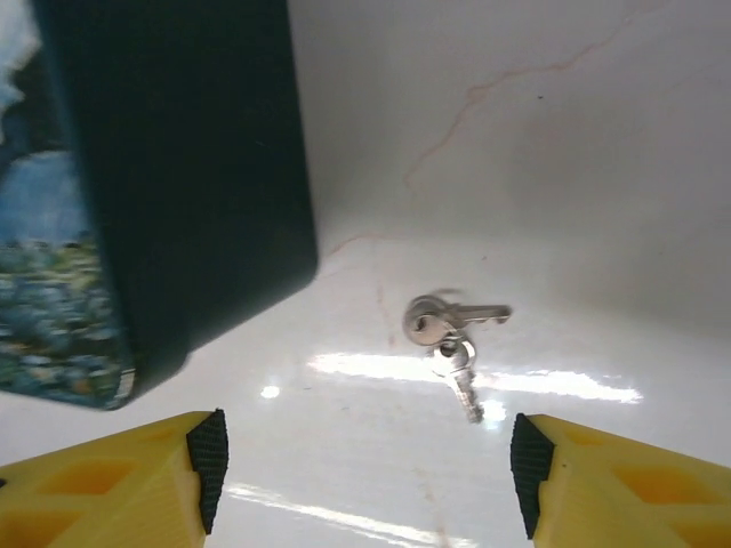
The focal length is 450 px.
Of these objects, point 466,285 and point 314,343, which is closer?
point 466,285

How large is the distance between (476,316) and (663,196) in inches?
2.15

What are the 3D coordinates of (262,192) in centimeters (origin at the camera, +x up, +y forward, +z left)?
(2.0, 11.3, 2.5)

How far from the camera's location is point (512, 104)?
4.38 inches

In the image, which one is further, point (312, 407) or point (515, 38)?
point (312, 407)

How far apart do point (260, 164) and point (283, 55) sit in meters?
0.035

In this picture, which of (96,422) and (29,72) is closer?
(29,72)

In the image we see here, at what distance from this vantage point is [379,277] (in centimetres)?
13.8

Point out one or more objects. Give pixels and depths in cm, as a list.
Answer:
- key [451,331]: 13.4 cm

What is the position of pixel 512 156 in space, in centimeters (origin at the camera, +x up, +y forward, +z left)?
(3.0, 11.4, -3.9)

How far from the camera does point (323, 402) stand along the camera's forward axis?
0.160m

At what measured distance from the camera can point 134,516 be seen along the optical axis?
6.0 centimetres

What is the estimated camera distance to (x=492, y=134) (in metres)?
0.115

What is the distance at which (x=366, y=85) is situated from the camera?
12.4 centimetres

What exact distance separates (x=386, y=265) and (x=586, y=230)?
0.182 ft

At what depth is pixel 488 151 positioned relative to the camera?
4.58 inches

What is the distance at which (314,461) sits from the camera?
17.0 cm
